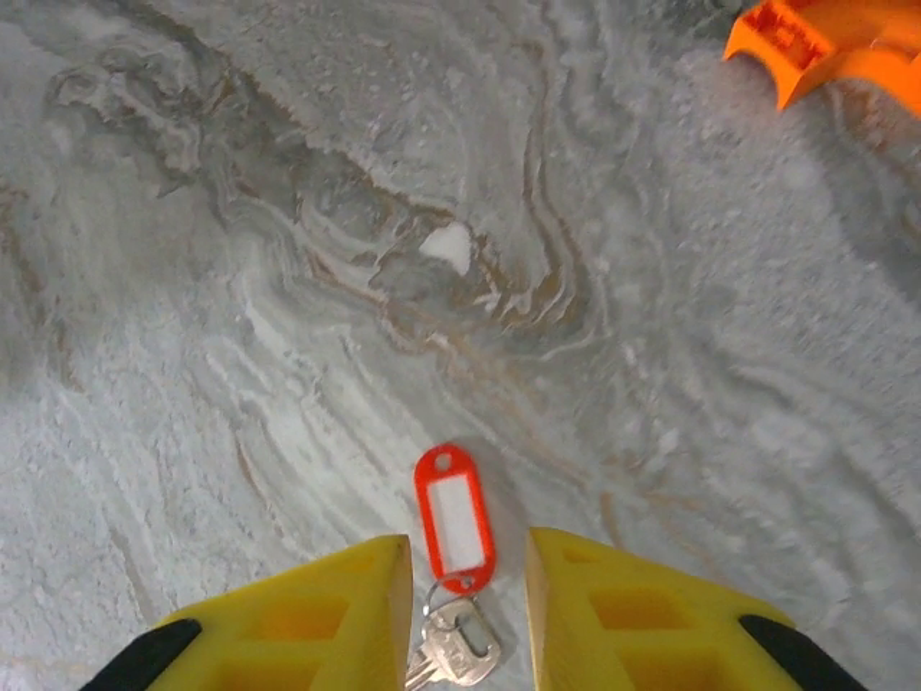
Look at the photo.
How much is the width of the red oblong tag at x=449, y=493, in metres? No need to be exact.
I'd put it at 0.02 metres.
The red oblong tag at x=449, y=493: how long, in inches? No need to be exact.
I'd put the red oblong tag at x=449, y=493 at 2 inches.
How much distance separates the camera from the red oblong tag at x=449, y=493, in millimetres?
About 192 millimetres.
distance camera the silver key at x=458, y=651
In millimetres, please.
180 millimetres, roughly.
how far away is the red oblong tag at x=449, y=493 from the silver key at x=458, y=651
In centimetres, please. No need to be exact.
It's about 5 centimetres.
